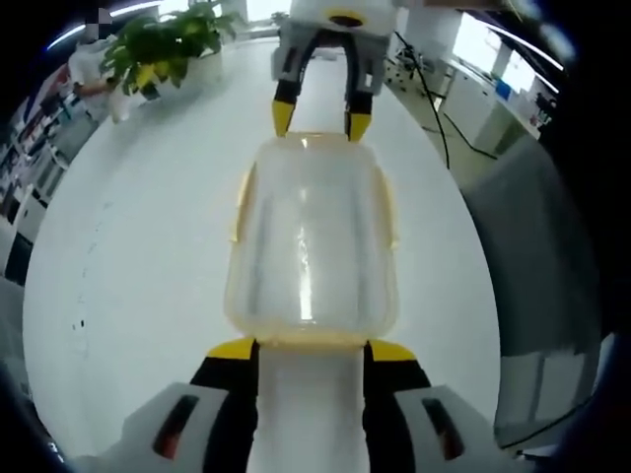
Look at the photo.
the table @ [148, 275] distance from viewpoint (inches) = 7.4
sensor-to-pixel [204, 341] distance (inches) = 6.4
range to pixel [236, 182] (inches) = 9.7
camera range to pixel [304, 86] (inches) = 15.5
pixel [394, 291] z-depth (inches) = 7.6
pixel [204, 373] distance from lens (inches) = 2.6
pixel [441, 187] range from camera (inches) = 10.3
